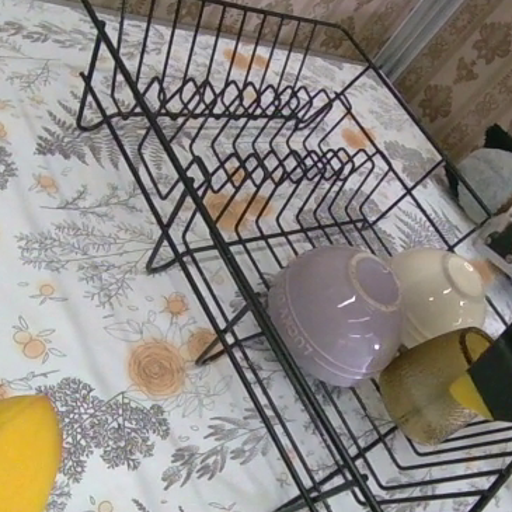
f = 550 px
(1) Say how far the tool tip is from the lilac bowl at (334, 300).
Solution: 30.3 cm.
